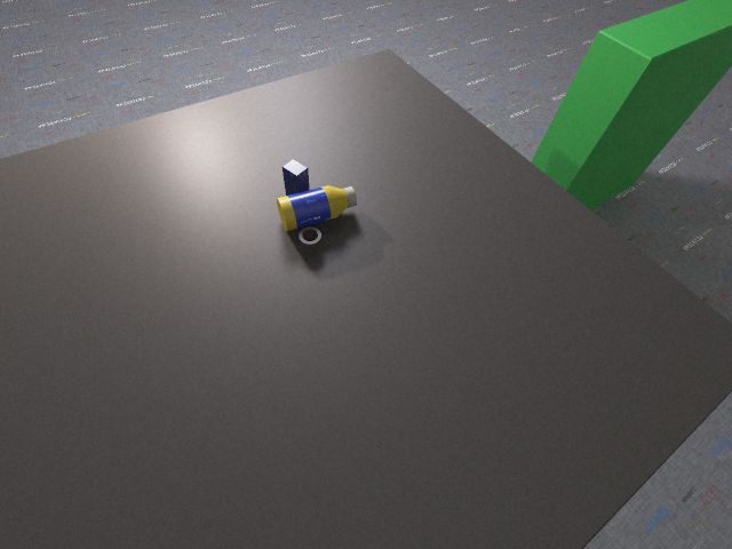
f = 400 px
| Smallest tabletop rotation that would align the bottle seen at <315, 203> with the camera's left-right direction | 23 degrees |
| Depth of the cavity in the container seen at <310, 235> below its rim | 2.0 cm |
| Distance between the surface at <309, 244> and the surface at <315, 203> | 6.2 cm |
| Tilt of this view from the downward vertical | 34 degrees |
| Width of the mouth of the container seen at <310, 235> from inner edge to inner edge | 2.2 cm |
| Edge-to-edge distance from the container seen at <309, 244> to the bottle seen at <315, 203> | 0.8 cm |
